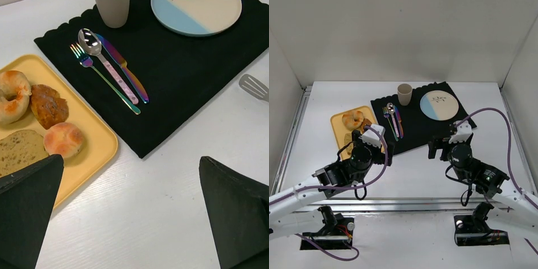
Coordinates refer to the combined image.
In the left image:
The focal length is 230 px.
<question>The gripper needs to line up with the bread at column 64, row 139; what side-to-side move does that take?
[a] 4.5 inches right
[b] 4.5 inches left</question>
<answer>b</answer>
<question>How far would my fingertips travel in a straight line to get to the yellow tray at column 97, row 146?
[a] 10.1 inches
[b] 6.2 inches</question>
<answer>a</answer>
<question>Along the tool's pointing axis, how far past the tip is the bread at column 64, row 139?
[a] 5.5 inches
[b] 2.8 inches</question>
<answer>a</answer>
